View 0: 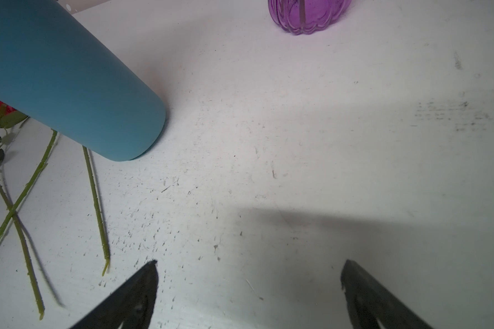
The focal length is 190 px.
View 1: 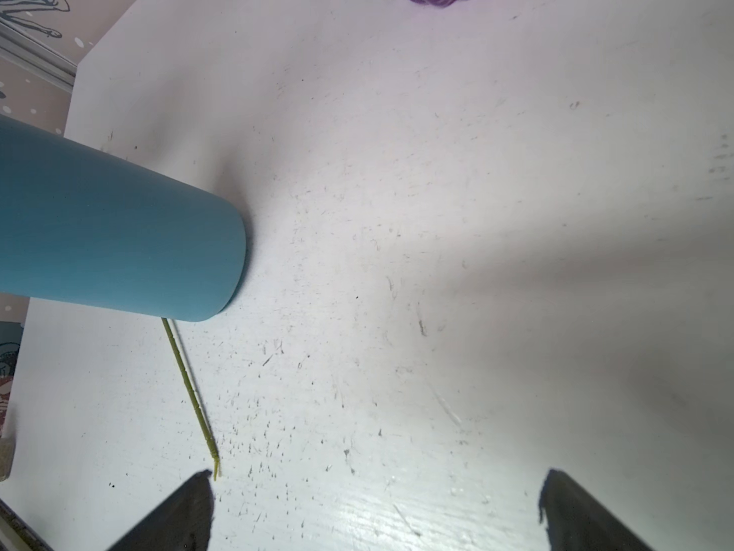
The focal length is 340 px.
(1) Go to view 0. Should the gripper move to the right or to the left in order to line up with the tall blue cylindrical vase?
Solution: left
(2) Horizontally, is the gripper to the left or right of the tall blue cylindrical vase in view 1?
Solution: right
